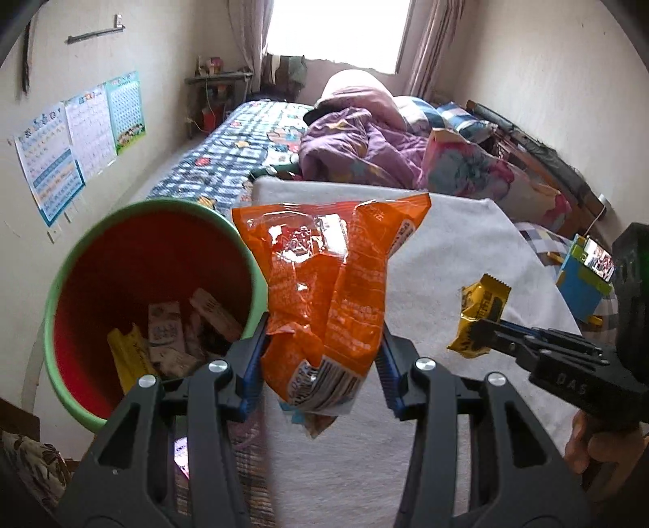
Prompt: camera to the yellow wrapper @ 480,313 distance pls
Response: Roughly 15.7 cm from the viewpoint.

Prompt: From this vantage point, how far off is the patterned blue blanket @ 226,162?
Response: The depth is 104.0 cm.

Prompt: What is the true 3D distance from the yellow wrapper @ 480,313 to the crumpled orange snack bag @ 325,276?
Response: Estimated: 13.8 cm.

